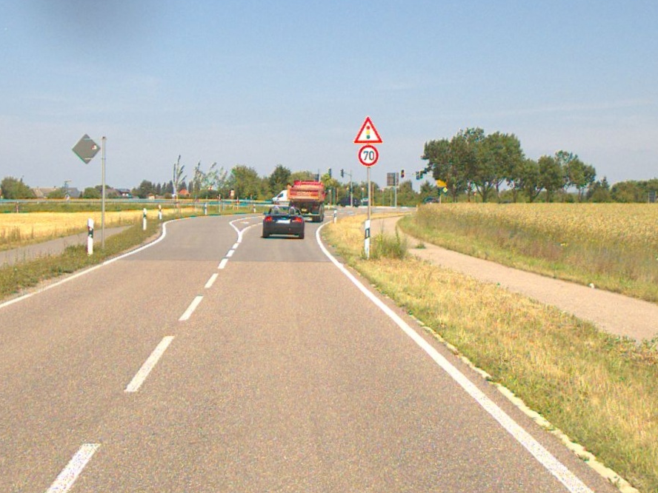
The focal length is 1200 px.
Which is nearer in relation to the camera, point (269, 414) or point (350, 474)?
point (350, 474)

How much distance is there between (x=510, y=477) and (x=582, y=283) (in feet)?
71.8

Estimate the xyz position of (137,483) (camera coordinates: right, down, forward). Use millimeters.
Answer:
(-1046, 1235, 6553)

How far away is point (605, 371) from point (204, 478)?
18.3 ft

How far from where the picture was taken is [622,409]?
29.2 ft

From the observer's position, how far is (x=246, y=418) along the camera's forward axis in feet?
27.5

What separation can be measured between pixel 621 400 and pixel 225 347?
173 inches

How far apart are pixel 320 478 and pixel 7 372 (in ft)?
15.8

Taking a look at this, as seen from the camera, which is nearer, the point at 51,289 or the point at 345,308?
the point at 345,308

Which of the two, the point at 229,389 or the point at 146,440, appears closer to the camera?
the point at 146,440

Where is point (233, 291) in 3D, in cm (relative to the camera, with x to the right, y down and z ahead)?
(-159, 71, 1992)

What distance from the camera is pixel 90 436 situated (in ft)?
25.4

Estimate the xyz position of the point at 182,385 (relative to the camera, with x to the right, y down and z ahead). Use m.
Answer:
(-1.21, 1.09, 9.91)

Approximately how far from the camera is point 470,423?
27.5 feet

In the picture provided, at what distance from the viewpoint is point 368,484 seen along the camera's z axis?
654 cm

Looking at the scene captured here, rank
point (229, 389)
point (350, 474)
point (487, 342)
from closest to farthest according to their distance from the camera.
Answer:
point (350, 474)
point (229, 389)
point (487, 342)

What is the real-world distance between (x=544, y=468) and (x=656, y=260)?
23458 mm

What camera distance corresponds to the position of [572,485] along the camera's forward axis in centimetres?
652

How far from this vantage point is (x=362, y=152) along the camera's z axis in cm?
3346

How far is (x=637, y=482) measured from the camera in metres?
6.86

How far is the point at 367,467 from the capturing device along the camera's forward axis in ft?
22.7

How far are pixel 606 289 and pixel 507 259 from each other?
417 inches

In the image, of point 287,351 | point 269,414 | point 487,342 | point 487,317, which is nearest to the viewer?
point 269,414
